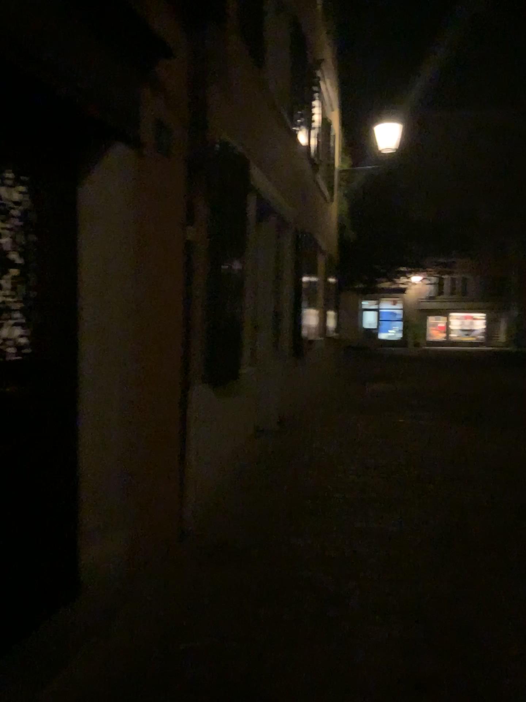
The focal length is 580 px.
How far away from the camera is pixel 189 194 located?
318 centimetres

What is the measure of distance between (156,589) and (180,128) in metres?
2.29

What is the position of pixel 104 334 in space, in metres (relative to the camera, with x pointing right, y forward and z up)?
(-0.70, 2.59, 0.04)

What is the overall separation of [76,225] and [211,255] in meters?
1.09

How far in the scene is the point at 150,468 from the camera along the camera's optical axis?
2.79 m

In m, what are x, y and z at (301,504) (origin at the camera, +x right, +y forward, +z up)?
(0.27, 3.95, -1.09)

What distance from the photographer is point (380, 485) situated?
4.38 meters

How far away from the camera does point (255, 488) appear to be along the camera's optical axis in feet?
14.0

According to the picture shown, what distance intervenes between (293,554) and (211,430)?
940 millimetres

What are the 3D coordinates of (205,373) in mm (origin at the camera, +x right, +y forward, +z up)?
(-337, 3496, -177)

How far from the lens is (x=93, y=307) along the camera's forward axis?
257 centimetres

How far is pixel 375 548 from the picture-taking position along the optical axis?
3277mm

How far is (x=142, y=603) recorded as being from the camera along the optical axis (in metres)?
2.58

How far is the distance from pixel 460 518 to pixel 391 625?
1.45 metres

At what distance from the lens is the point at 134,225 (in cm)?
262

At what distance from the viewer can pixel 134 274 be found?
8.66ft

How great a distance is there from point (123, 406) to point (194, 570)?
958 mm
